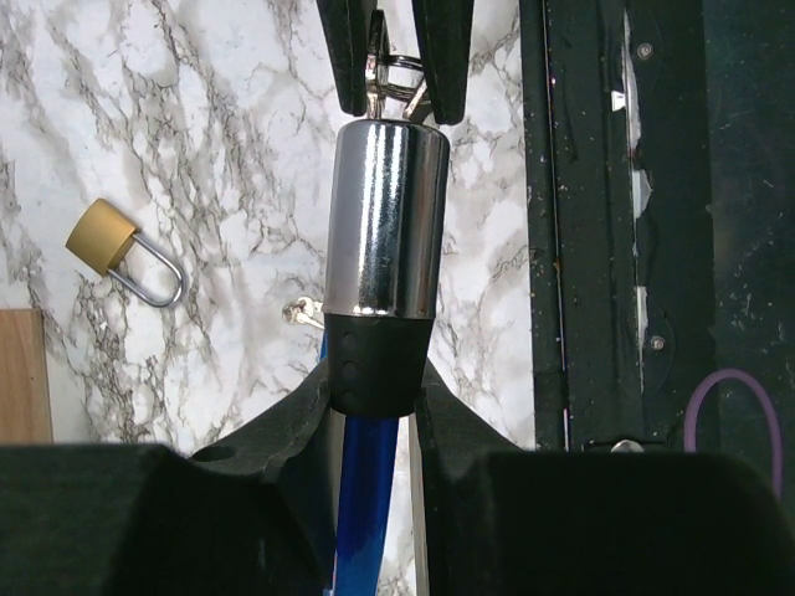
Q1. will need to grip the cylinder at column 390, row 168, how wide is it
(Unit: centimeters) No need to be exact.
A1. Probably around 2 centimeters.

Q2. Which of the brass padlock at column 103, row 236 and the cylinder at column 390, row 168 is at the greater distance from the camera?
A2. The brass padlock, by depth.

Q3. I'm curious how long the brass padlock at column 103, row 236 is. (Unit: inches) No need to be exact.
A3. Maybe 5 inches.

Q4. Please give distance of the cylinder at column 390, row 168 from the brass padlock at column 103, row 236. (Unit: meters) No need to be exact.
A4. It comes to 0.44 meters.

